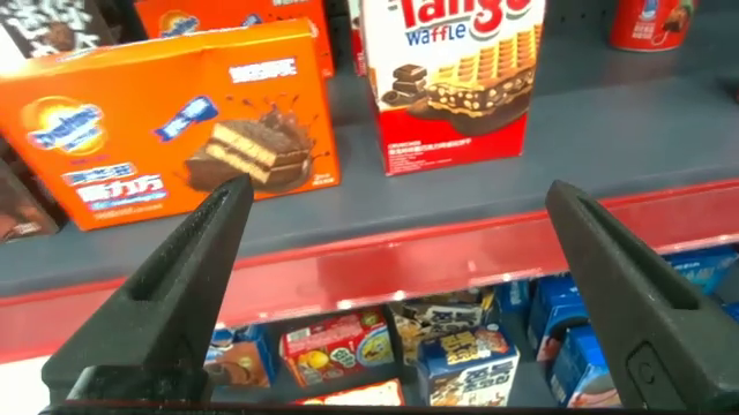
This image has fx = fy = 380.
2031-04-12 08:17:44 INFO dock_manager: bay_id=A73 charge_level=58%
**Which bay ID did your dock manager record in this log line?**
A73

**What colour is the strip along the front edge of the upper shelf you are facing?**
Red

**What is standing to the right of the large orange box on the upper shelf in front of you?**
A Tango waffle box

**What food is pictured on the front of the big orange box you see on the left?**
A layered chocolate cake

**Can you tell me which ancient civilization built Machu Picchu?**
The Inca

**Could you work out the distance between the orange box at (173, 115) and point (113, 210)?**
80 mm

